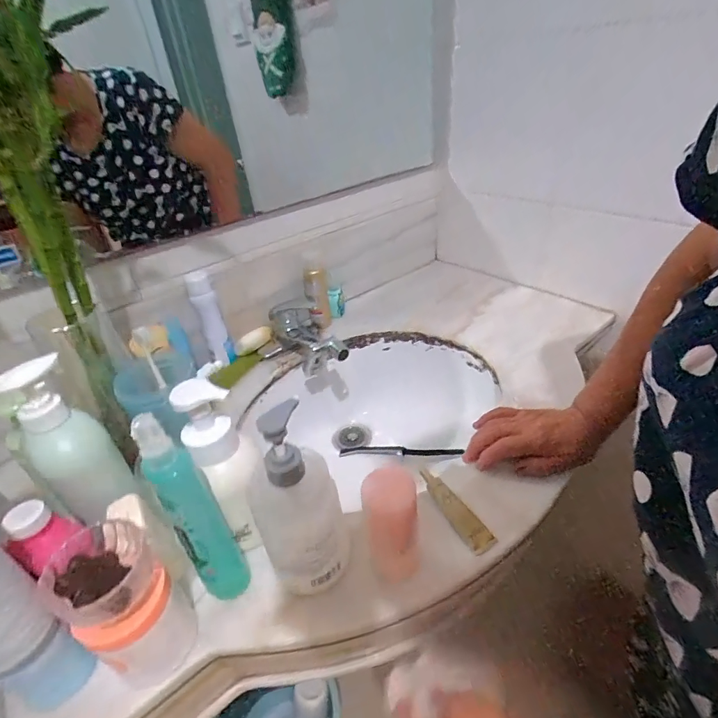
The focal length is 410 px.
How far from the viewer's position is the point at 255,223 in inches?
26.30

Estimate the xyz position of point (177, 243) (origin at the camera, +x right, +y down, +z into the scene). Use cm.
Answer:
(-26.9, -17.1, 61.2)

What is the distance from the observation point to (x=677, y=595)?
0.284 meters

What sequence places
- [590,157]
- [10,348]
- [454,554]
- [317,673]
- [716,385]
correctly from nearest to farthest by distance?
[716,385], [454,554], [317,673], [10,348], [590,157]

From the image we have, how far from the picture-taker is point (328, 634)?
1.211 feet

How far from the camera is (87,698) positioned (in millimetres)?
346

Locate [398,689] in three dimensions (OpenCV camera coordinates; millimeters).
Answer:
(40, 334, 419)

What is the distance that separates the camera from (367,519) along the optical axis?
450 millimetres

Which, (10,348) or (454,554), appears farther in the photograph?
(10,348)

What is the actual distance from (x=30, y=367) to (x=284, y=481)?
0.249 metres

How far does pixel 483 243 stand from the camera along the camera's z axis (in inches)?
35.44

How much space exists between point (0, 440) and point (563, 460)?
2.397ft

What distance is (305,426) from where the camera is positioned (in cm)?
78.8

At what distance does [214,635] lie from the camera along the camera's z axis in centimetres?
37.6

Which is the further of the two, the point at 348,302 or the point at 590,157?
the point at 348,302

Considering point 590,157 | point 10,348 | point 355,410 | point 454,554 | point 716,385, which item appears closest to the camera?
point 716,385

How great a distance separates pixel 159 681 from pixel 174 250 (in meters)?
0.519

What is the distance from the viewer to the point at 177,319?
626 millimetres

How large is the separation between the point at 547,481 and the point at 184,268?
1.931 ft

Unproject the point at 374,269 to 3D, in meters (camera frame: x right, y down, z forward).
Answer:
(0.033, -0.190, 0.879)

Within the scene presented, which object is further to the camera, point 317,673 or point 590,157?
point 590,157

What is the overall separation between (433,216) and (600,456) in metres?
0.628

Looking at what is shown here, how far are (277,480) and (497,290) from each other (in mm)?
674
